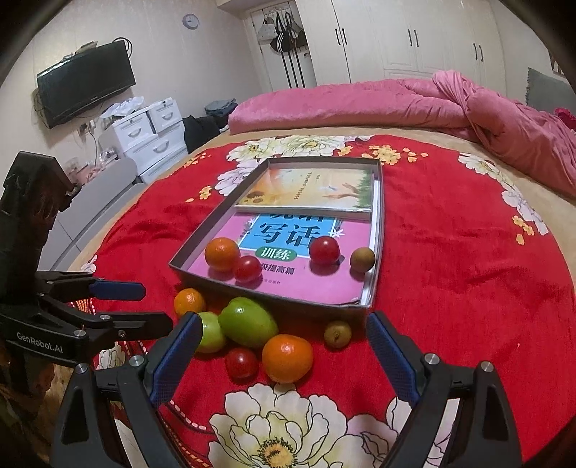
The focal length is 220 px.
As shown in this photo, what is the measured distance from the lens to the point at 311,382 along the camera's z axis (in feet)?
0.503

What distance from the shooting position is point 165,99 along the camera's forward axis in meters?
1.129

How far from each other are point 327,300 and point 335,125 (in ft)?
2.147

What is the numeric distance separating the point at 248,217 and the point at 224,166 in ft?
0.810

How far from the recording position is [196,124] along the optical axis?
142.1 centimetres

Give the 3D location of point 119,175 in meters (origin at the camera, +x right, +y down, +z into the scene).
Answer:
(-0.972, -0.450, 0.963)

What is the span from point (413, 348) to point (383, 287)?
0.428 feet

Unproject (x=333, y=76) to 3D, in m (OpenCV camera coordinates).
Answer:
(0.544, -2.011, 1.896)

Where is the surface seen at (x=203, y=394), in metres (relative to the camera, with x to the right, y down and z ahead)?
(-0.073, 0.127, 0.158)

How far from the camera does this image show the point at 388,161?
370mm

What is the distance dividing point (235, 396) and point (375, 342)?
0.131 metres

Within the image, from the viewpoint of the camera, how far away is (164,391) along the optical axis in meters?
0.062

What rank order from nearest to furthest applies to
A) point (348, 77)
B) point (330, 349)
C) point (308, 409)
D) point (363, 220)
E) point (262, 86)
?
point (308, 409) < point (330, 349) < point (363, 220) < point (348, 77) < point (262, 86)

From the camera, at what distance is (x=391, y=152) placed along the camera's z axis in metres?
0.383

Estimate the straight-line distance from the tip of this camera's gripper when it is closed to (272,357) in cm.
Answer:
5.1

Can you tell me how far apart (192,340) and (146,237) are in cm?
36.4

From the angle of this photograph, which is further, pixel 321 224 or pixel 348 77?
pixel 348 77

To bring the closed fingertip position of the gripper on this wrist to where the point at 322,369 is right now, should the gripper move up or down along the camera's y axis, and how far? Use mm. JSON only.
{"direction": "down", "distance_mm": 59}

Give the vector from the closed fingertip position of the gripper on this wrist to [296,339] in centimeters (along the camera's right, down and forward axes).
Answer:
(0.7, 3.2, 3.4)

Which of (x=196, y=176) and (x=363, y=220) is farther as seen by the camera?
(x=196, y=176)

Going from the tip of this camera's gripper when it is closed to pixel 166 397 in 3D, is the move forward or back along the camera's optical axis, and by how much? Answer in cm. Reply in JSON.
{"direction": "back", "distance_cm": 6.6}

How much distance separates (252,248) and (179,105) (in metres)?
2.185

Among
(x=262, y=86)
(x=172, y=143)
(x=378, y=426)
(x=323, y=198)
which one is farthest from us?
(x=262, y=86)

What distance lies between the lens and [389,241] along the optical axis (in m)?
0.237

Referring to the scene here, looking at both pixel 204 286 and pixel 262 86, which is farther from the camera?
pixel 262 86

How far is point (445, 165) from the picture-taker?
316 millimetres

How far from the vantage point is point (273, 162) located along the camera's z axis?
42.4 centimetres
